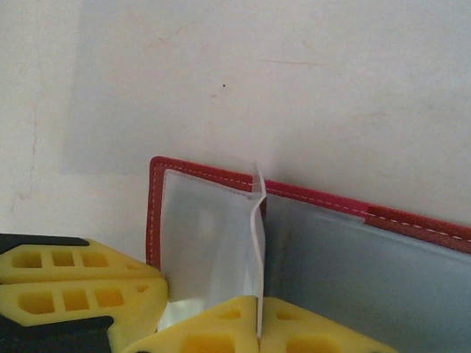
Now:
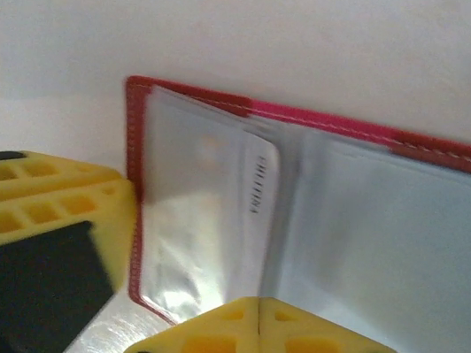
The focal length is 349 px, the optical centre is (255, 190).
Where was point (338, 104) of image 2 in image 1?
[319, 181]
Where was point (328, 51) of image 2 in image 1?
[310, 137]
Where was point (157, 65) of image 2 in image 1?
[178, 148]
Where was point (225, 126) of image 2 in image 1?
[227, 199]
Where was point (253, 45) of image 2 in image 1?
[253, 132]
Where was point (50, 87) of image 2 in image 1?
[93, 165]
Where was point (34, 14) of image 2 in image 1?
[92, 109]
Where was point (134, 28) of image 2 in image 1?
[164, 119]
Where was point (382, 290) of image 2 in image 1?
out of view
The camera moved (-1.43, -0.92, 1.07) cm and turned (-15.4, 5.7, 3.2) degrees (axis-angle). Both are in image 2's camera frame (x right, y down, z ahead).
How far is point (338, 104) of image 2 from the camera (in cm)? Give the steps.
Match in image 1: (319, 181)
Lens distortion: small
With the camera's turn undone = (319, 181) rotated by (15.4, -5.7, -3.2) degrees = (282, 82)
Disparity in x = 282 − 338 = -56 px
Pixels from centre = 282 − 255 = 27 px
Depth = (focal length × move right − pixels from centre × move ahead) / disparity = (349 × (-1.43) − 27 × 1.07) / (-56) = (-499.07 − 28.89) / (-56) = -527.96 / (-56) = 9.4 cm
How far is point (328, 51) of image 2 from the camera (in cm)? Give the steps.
Match in image 1: (310, 137)
Lens distortion: small
With the camera's turn undone = (310, 137) rotated by (15.4, -5.7, -3.2) degrees = (272, 33)
Disparity in x = 272 − 328 = -56 px
Pixels from centre = 272 − 255 = 17 px
Depth = (focal length × move right − pixels from centre × move ahead) / disparity = (349 × (-1.43) − 17 × 1.07) / (-56) = (-499.07 − 18.19) / (-56) = -517.26 / (-56) = 9.2 cm
